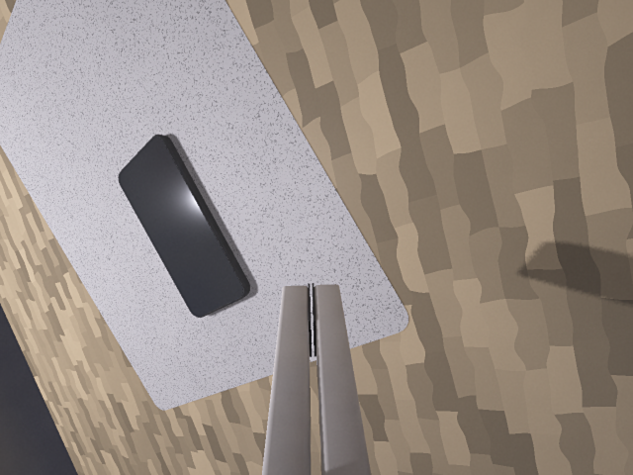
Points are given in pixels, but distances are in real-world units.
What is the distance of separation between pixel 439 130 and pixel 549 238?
8.0 centimetres

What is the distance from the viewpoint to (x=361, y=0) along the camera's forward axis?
138mm

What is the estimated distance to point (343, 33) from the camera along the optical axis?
14.4 cm

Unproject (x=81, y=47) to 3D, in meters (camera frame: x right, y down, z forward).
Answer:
(-0.198, -0.160, 0.214)

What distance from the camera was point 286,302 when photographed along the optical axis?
0.08m

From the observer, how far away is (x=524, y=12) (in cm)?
11.7

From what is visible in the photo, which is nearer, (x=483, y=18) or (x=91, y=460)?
(x=483, y=18)

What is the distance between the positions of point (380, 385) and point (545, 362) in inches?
3.92

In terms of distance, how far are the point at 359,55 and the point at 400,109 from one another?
3.8 centimetres

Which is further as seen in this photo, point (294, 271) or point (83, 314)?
point (83, 314)

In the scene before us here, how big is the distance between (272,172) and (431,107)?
0.342 feet

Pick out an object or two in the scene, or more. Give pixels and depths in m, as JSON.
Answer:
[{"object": "phone", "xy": [182, 228], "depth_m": 0.207}]

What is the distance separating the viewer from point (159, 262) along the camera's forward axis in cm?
23.7

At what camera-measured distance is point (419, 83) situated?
0.14m

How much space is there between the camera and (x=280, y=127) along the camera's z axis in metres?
0.17

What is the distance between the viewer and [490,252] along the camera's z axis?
14.2 cm

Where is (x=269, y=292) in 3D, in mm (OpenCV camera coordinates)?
(-37, 43, 200)

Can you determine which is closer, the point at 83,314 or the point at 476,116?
the point at 476,116
